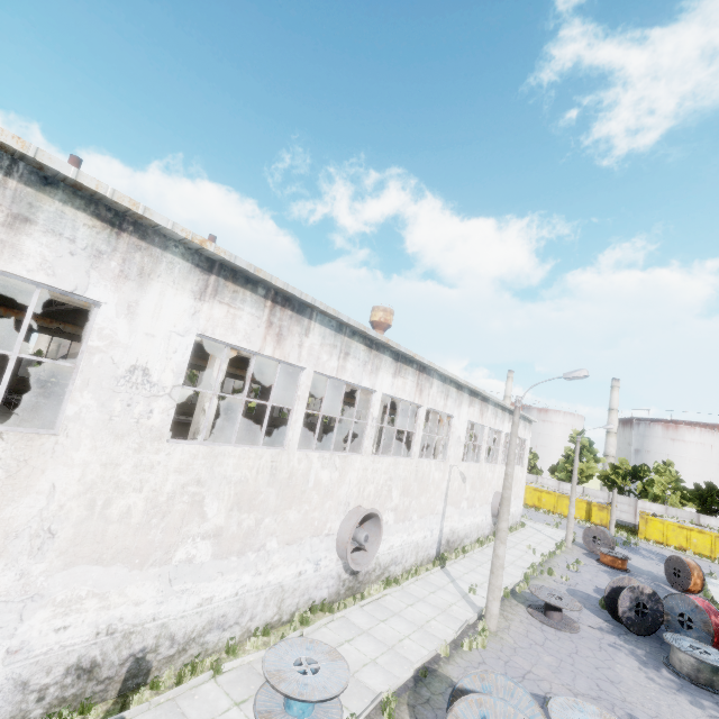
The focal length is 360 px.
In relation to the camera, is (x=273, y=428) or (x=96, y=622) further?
(x=273, y=428)

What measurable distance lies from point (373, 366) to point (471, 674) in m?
9.45

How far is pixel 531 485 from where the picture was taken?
47.8 metres

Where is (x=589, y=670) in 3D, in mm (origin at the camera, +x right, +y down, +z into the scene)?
(7839, 10598, 12266)

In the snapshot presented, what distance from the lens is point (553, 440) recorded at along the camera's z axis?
78.9 metres

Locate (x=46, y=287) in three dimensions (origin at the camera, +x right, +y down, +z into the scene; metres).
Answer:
(-5.73, -1.33, 6.58)

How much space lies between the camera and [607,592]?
54.6 feet

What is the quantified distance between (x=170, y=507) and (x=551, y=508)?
4850 cm

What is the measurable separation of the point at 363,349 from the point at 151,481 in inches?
319

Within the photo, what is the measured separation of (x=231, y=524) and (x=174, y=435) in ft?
64.5

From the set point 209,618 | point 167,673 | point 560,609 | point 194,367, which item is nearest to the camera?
point 167,673

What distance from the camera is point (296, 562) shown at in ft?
38.1

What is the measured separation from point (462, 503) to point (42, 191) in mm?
23399

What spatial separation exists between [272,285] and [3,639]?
8750mm

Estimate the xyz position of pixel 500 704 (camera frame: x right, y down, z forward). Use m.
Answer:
(2.71, 6.63, 6.90)

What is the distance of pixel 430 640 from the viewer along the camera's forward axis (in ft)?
39.8

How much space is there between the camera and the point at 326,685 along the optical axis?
315 inches

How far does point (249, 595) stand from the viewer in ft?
33.7

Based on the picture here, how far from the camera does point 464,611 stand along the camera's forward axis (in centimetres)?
1466

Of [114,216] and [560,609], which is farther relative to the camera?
[560,609]

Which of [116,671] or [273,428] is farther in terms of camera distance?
[273,428]

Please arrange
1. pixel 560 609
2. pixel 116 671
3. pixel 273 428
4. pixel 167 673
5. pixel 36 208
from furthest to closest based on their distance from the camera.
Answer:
pixel 273 428
pixel 560 609
pixel 167 673
pixel 116 671
pixel 36 208

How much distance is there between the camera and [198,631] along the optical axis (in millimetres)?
9102
